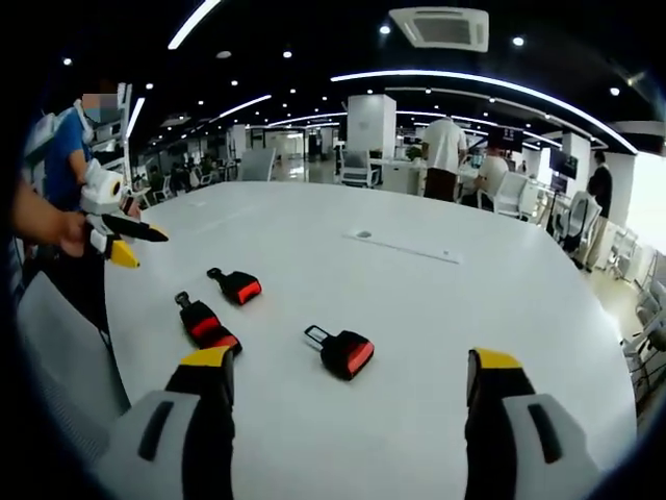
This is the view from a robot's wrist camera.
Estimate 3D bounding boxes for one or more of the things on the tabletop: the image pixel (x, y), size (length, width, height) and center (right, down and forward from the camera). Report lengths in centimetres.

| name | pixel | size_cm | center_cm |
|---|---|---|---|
| black red seatbelt buckle | [344, 354] | [8.1, 4.5, 2.8] | [0.1, 12.0, 23.5] |

